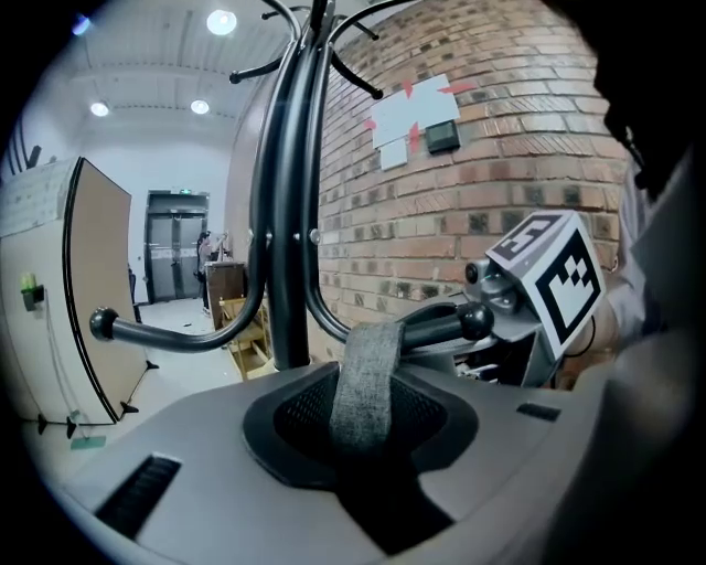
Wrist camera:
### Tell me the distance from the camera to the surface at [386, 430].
roughly 73 mm

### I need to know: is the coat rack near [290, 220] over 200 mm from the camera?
no

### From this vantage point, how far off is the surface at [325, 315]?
roughly 118 mm

